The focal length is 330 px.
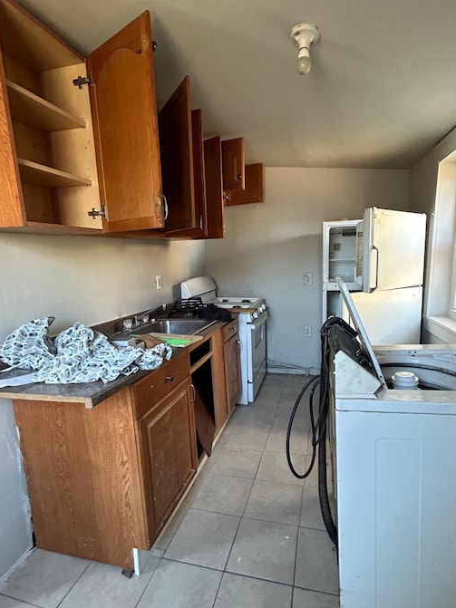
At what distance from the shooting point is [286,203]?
11.4ft

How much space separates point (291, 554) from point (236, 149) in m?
2.58

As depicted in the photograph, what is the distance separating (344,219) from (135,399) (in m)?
2.85

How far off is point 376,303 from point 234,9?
1.90 metres

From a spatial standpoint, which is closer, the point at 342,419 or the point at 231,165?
the point at 342,419

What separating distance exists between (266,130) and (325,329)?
1630 millimetres

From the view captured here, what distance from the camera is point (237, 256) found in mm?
3683

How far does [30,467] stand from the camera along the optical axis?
1480mm

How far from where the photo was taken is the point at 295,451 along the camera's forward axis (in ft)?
7.26

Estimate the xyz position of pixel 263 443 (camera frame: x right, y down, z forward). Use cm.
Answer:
(26, 102, 234)

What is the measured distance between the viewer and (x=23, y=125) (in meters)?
1.57

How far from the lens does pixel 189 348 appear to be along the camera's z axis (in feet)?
5.71

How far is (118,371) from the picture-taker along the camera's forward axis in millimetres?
1252

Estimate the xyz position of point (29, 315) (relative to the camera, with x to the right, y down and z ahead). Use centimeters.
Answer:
(-92, 6, 157)

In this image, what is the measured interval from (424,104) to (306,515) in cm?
241

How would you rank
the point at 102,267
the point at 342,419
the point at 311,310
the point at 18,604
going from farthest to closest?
the point at 311,310 → the point at 102,267 → the point at 18,604 → the point at 342,419

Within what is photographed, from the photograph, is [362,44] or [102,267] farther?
[102,267]

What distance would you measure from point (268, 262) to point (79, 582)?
9.73 feet

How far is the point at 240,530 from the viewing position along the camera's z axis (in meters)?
1.59

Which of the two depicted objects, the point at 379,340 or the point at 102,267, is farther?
the point at 379,340

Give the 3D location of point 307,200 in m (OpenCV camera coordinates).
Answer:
(0.85, -1.08, 3.42)

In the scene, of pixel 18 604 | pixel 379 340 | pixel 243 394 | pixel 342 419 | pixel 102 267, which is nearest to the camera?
pixel 342 419

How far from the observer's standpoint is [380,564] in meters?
1.07
